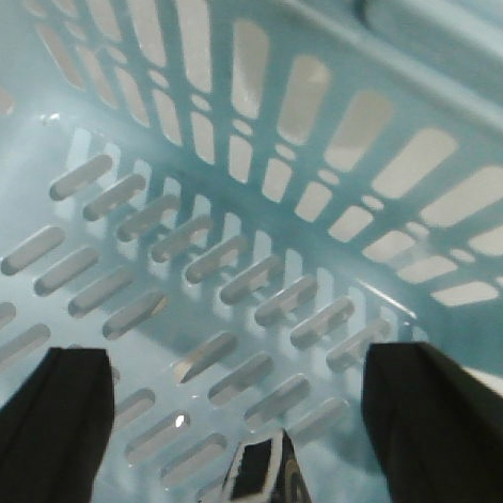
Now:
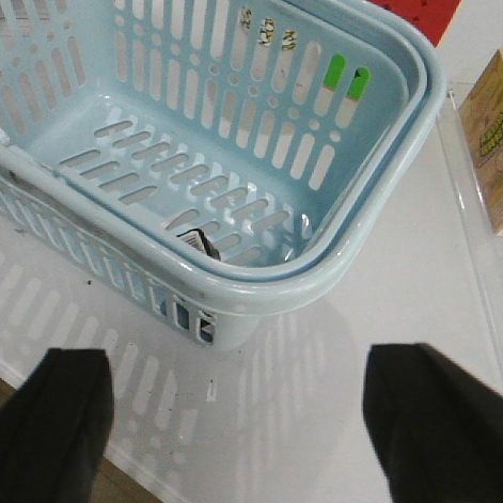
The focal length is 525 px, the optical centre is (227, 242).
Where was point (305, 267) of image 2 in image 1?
out of view
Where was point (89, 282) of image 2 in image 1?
hidden
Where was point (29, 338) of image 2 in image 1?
out of view
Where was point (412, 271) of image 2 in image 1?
out of view
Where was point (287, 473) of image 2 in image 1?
out of view
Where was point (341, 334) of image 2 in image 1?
out of view
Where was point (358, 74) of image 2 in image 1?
out of view
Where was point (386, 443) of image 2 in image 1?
on the gripper
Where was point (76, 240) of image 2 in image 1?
out of view
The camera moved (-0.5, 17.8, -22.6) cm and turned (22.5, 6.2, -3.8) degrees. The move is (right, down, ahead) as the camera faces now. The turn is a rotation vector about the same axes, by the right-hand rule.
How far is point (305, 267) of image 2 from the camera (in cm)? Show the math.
In image 1: out of view, so can't triangulate
Depth ≈ 24.0 cm
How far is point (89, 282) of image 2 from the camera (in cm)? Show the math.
In image 1: hidden, so can't triangulate
Depth ≈ 42.5 cm
